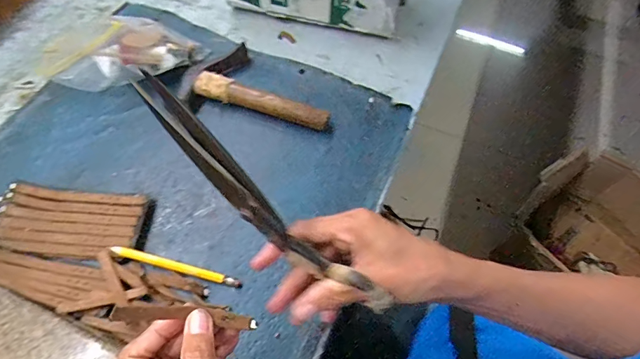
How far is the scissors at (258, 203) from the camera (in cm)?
25.4
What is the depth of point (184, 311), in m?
0.244
